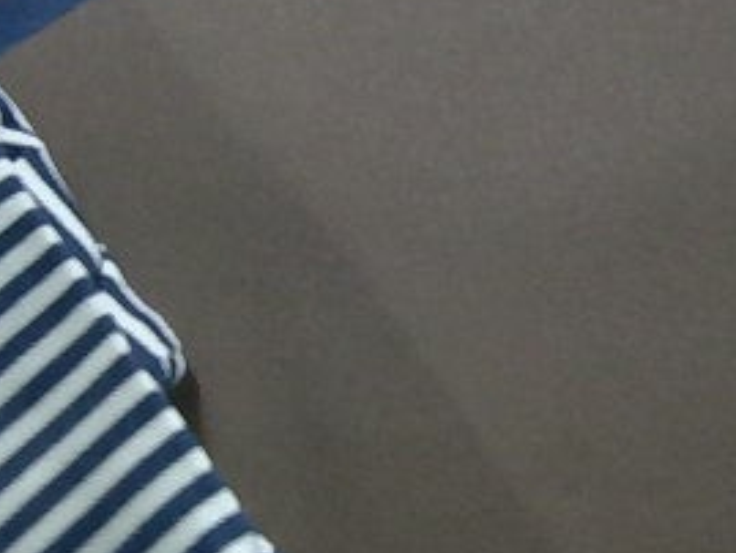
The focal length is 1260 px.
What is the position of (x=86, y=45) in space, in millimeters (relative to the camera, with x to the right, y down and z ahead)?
(-46, -38, 205)

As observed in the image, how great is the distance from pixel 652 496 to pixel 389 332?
0.141 feet

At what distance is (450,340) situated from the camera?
18.5cm

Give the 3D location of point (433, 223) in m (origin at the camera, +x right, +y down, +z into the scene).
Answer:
(0.010, -0.008, 0.189)

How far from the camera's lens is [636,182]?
0.185 metres

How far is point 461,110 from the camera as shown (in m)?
0.191

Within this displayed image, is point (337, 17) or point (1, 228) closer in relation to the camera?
point (1, 228)

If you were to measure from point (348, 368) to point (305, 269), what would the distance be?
0.054 ft

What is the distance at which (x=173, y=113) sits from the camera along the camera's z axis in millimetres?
199

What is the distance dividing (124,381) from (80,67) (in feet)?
0.203

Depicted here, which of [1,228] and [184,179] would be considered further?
[184,179]

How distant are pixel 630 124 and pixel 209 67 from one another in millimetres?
67

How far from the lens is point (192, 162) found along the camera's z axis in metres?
0.197

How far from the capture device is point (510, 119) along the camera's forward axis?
0.190 meters

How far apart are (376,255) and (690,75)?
0.054 metres

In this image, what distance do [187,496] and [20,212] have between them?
4.7 cm

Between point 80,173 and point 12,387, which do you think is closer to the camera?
point 12,387

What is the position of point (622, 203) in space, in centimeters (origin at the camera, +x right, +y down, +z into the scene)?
(3.7, -1.1, 18.4)

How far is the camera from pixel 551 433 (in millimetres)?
180

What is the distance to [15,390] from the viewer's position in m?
0.171

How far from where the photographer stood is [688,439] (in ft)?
0.580
